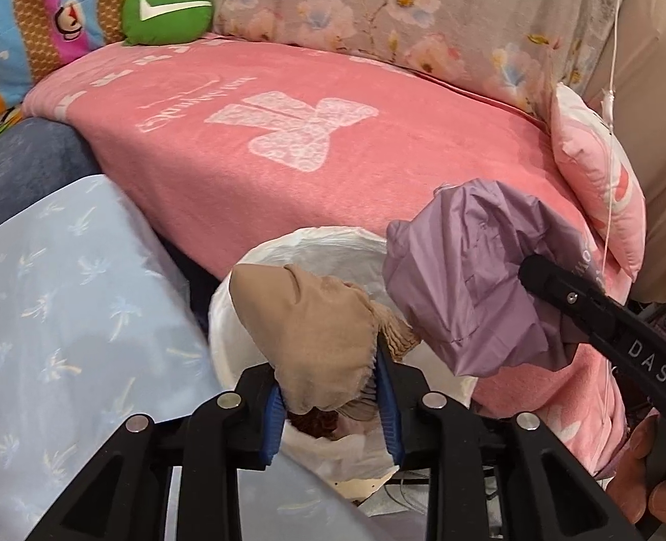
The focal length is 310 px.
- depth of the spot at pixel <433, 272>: 13.0 cm
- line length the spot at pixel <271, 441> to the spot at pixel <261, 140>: 40.0 cm
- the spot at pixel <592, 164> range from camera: 39.9 cm
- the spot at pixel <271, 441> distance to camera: 7.1 cm
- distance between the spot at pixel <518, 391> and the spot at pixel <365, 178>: 37.5 cm
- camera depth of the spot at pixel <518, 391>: 37.7 cm
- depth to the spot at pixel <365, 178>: 38.8 cm
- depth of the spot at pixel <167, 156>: 39.2 cm
